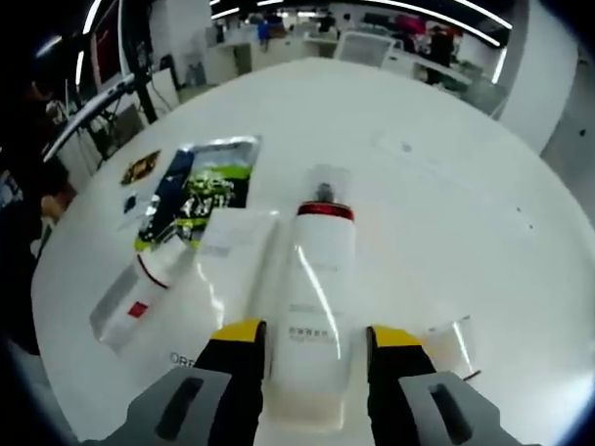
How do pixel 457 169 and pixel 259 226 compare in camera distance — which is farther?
pixel 457 169

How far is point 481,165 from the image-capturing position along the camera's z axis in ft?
0.735

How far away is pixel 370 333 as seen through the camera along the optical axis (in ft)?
0.295

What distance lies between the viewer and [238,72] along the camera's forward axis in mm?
2722

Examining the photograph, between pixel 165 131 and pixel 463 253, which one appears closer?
pixel 463 253

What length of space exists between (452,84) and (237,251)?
2681 mm

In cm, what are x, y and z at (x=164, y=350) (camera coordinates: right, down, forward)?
(-9.7, 9.0, 10.5)

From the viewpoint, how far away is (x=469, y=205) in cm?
17.4

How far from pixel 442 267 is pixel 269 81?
0.504 meters

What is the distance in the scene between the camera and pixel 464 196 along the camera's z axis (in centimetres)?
18.3

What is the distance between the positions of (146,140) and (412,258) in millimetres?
441

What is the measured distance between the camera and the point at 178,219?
170 mm

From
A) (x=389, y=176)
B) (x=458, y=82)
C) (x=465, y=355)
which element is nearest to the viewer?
(x=465, y=355)

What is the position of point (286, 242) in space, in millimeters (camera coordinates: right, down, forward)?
(-8, 14, 155)

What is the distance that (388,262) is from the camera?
142 mm

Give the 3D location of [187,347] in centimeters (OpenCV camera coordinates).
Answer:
(-7.7, 8.4, 10.8)

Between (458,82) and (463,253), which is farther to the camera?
(458,82)

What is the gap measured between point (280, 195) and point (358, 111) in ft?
0.728

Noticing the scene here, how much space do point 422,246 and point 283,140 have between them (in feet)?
0.630

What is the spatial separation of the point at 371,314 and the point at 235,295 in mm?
88

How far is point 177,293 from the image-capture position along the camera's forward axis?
0.432ft

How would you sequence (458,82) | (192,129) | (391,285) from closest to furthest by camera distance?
1. (391,285)
2. (192,129)
3. (458,82)

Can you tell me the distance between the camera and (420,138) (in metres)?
0.251
